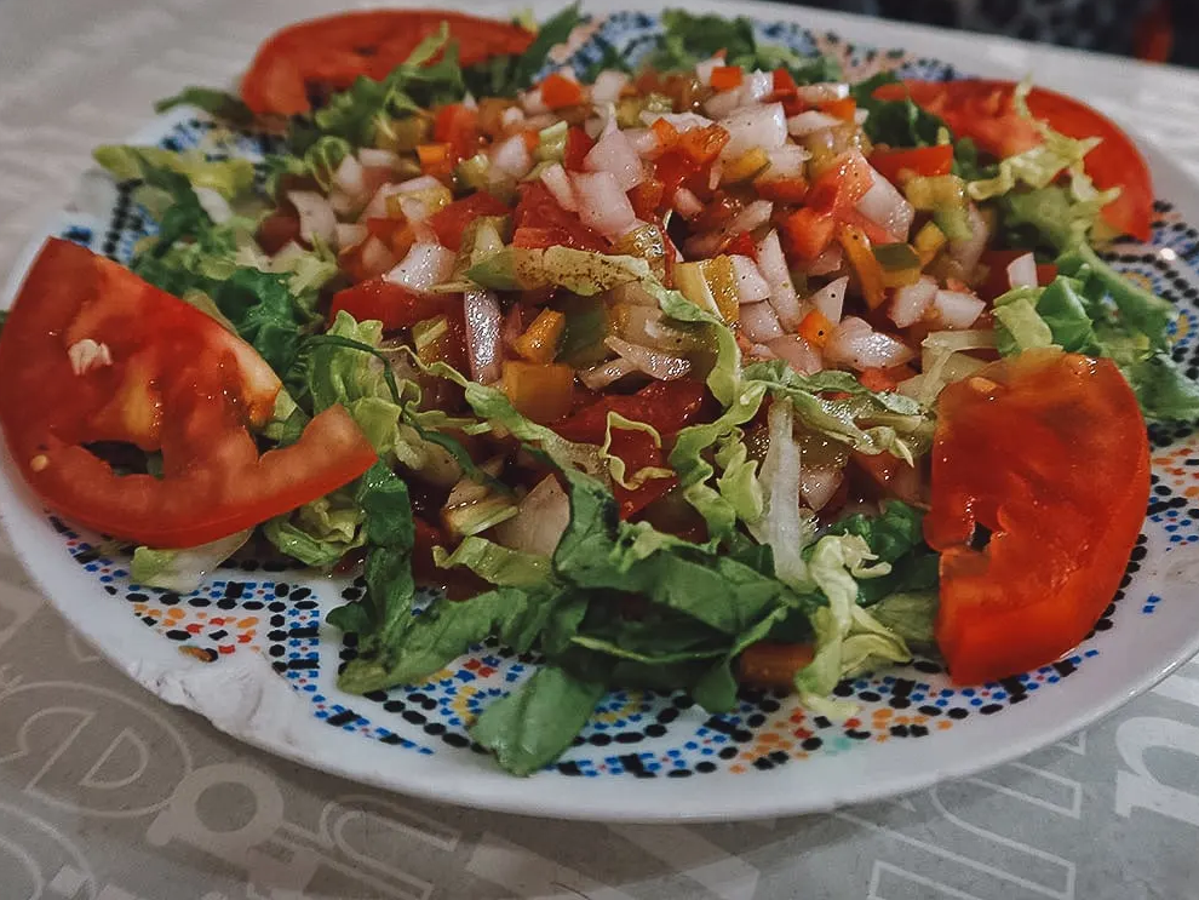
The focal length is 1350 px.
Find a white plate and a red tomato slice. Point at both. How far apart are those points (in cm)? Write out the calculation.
White plate: at (755, 745), depth: about 22.6 cm
Red tomato slice: at (149, 408), depth: about 27.5 cm
Difference across the image: about 13.3 cm
Depth difference = 27.5 - 22.6 = 4.9 cm
Distance = sqrt(difference across the image^2 + depth difference^2) = sqrt(13.3^2 + 4.9^2) = 14.2 cm
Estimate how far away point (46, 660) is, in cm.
27.9
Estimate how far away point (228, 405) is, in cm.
27.7
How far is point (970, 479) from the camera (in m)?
0.267
